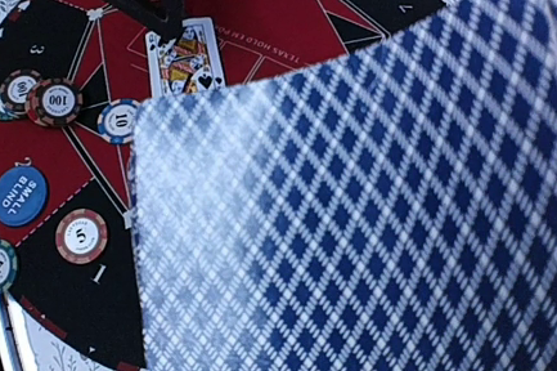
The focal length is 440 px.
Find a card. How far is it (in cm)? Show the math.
Pixel: (185, 66)
Opposite edges: (149, 62), (218, 51)
Span in the image = √((218 - 149)² + (62 - 51)²) = 70 px
Actual span ≈ 5.8 cm
Depth = focal length × actual span / span in the image = 440 × 5.8 / 70 = 36.5 cm
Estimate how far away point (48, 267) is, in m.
0.266
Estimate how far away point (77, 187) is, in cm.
29.4
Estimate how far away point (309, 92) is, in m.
0.055
